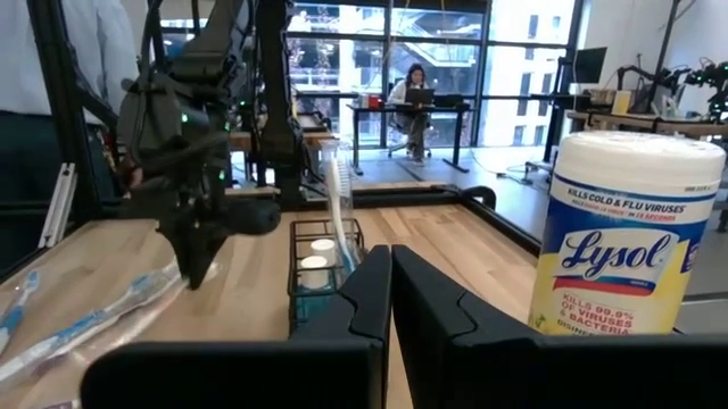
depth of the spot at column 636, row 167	25.0 centimetres
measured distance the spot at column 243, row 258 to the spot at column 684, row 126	313.6 centimetres
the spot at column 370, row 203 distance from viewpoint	76.8 centimetres
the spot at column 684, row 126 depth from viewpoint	251.1 centimetres
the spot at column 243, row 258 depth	54.0 centimetres
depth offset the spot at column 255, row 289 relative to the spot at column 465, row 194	-31.5 centimetres
